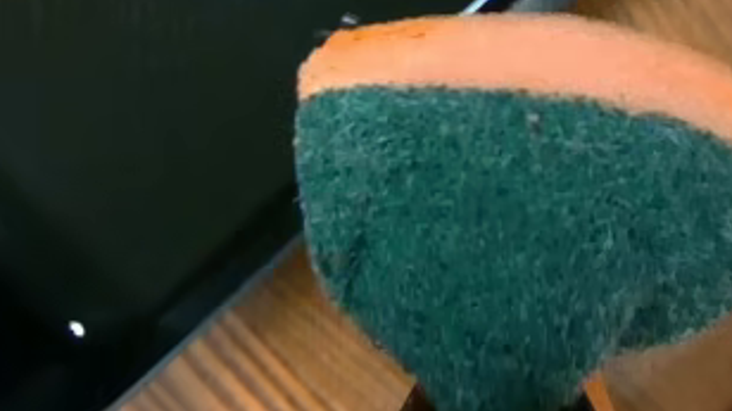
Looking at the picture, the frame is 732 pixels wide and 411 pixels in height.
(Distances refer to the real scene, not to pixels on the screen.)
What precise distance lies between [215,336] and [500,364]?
0.479 ft

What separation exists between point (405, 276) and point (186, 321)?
11.3 cm

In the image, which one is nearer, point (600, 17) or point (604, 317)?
point (604, 317)

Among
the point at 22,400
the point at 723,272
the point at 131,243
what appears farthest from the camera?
the point at 131,243

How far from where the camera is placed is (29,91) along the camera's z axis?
194mm

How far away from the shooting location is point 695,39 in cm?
19.1

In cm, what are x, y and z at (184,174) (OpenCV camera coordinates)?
(-4.3, -0.8, 19.7)

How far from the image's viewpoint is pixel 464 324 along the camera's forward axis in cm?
7.1

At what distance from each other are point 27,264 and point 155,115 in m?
0.046

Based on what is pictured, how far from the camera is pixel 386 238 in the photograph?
71 mm

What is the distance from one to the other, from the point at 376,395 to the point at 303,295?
3.3 centimetres

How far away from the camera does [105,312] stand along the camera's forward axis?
202 millimetres

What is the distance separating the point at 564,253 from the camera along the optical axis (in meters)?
0.067

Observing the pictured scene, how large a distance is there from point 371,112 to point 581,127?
18 millimetres

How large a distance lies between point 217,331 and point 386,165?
0.148m

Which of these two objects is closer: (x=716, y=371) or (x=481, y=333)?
(x=481, y=333)

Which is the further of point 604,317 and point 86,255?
point 86,255

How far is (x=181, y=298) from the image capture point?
0.195 m

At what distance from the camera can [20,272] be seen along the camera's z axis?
20.0 centimetres

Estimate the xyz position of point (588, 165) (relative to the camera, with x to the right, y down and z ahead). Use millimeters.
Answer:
(19, -3, 64)

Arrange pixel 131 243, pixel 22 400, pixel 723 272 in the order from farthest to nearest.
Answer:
pixel 131 243
pixel 22 400
pixel 723 272

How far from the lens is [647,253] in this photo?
0.067 meters

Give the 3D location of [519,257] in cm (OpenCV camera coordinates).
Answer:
(1.4, 0.5, 6.8)
